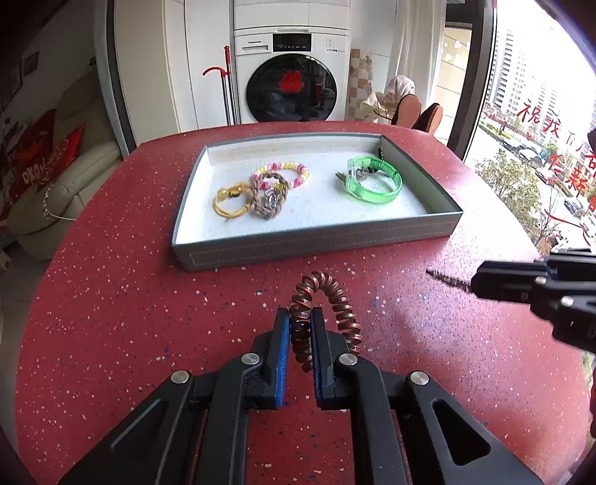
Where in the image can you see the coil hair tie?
[324, 317]

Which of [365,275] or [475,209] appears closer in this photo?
[365,275]

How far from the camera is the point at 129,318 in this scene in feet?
0.52

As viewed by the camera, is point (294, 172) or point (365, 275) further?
point (294, 172)

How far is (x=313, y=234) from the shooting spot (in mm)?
183

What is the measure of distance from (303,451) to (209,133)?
1.790 ft

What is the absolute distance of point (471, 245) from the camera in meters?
0.22

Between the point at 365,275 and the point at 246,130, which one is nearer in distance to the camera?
the point at 365,275

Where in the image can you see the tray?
[317,250]

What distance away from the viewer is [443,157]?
1.250 ft

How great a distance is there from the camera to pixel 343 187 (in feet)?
0.89

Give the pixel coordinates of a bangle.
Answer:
(374, 183)

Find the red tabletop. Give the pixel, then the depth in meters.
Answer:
[112, 317], 0.156 meters

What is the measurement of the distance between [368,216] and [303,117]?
3.795 ft

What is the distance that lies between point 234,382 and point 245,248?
4.97 inches

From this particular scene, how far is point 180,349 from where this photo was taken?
0.15 metres

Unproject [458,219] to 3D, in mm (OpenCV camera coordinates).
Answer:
(173, -40, 207)

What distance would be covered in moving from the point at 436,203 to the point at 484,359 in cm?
18.9

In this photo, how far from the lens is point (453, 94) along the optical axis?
2487 millimetres

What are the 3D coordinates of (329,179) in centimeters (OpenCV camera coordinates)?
(3.7, -9.7, 28.2)

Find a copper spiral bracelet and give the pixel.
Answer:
[324,299]

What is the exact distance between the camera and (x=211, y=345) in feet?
0.49
